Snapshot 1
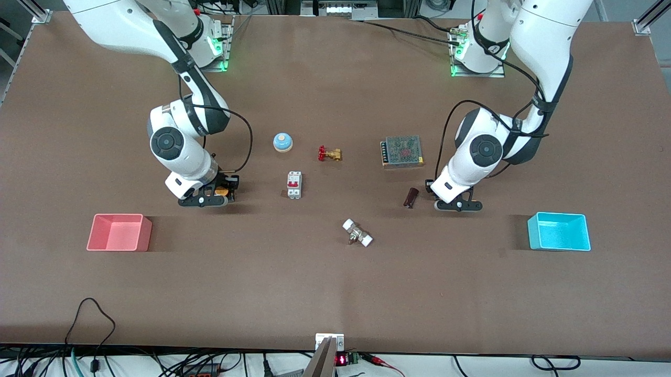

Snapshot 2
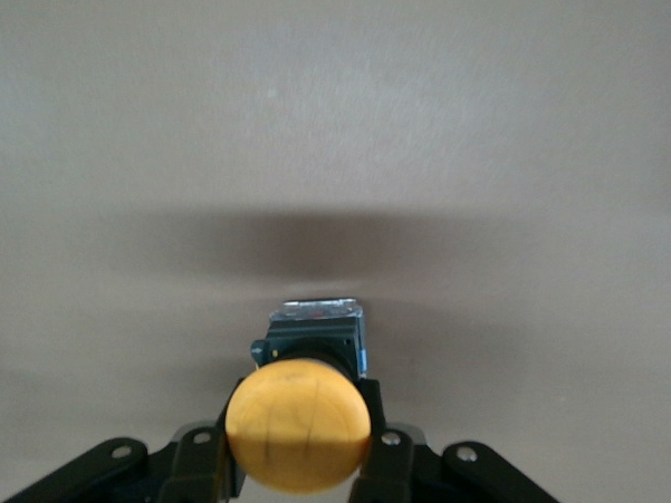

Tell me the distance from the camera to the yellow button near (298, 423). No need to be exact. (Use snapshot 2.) ~109 mm.
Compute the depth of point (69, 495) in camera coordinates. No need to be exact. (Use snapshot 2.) ~95 mm.
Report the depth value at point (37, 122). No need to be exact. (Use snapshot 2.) ~183 mm.
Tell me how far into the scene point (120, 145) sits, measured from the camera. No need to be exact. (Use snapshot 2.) ~184 mm.
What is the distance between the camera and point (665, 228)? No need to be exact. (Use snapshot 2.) ~184 mm.
